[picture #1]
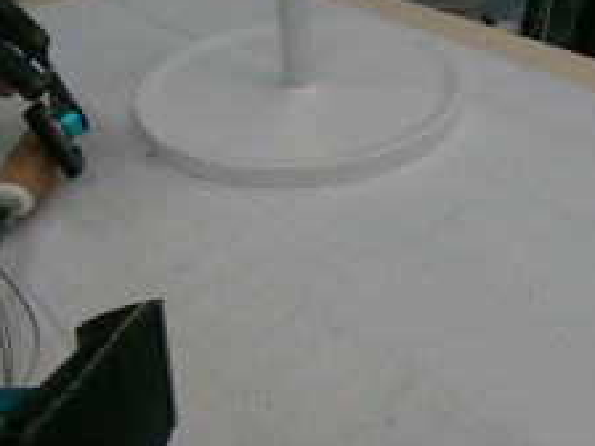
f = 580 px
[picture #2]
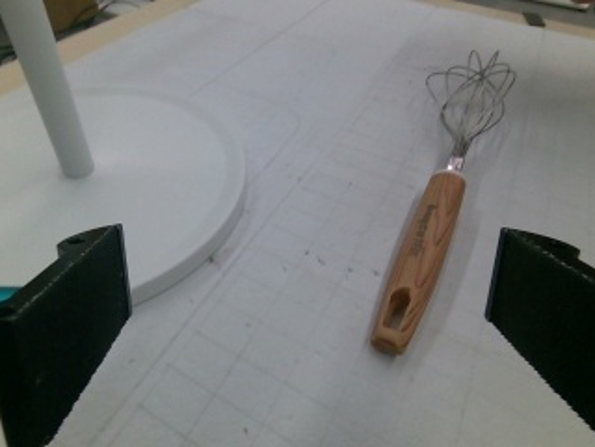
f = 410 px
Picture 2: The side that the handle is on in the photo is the right.
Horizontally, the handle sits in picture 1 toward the left.
